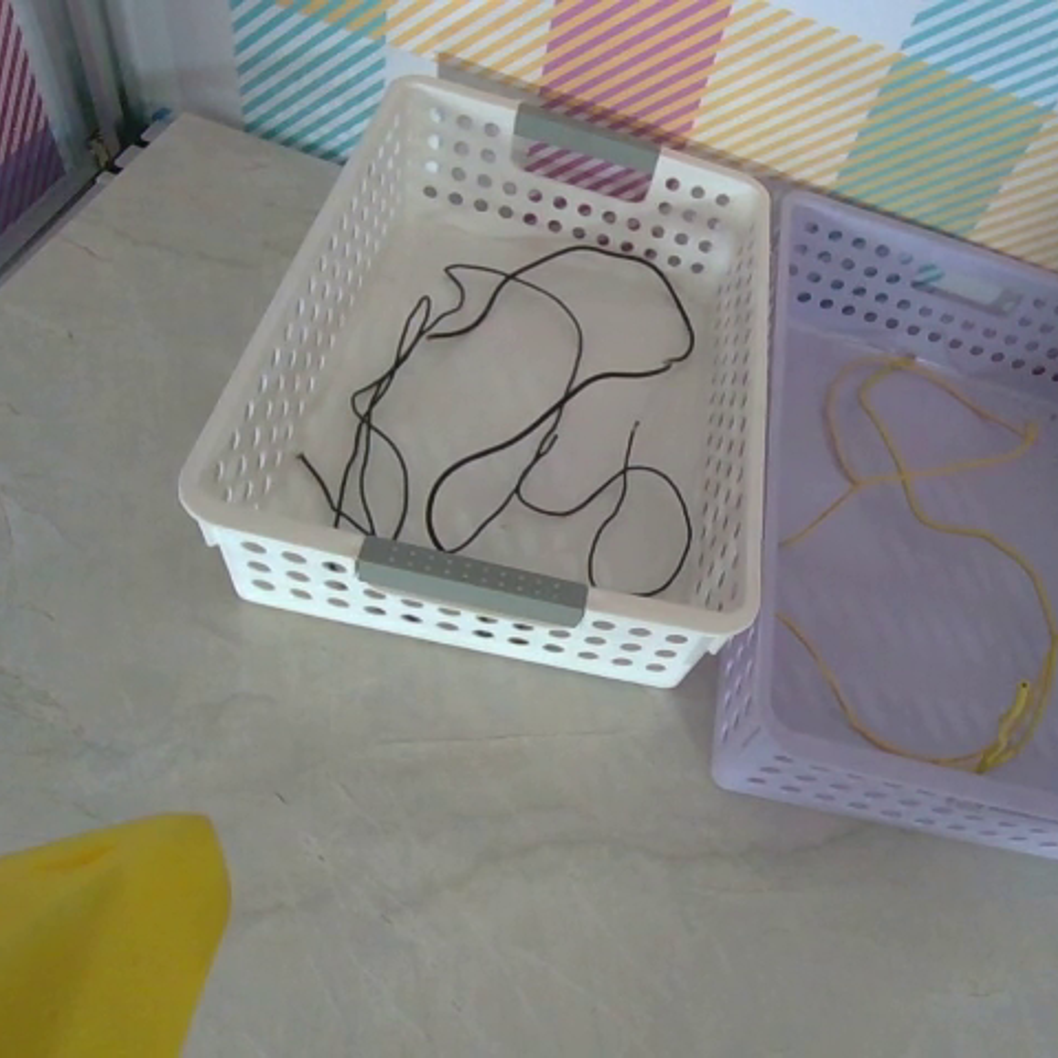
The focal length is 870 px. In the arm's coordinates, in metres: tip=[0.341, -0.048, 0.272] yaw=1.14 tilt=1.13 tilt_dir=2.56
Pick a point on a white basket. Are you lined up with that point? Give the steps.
White basket: at (267, 375)
Where the gripper would land if lowered vertically: below the picture
Gap right in the picture ≈ -0.105 m
Gap up in the picture ≈ 0.228 m
Picture right, in the arm's axes = (cos(yaw), sin(yaw)) = (cos(1.14), sin(1.14)) = (0.418, 0.909)
Picture up, in the arm's axes = (-sin(yaw), cos(yaw)) = (-0.909, 0.418)
Move = gap right × picture right + gap up × picture up = -0.105 × (0.418, 0.909) + 0.228 × (-0.909, 0.418) = (-0.251, 0.000) m
Target = tip + move = (0.341, -0.048) + (-0.251, 0.000) = (0.090, -0.048) m
Length of the move = √((-0.251)² + 0.000²) = 0.251 m
Lined up (within 0.02 m)? 0.251 ≥ 0.02, so no
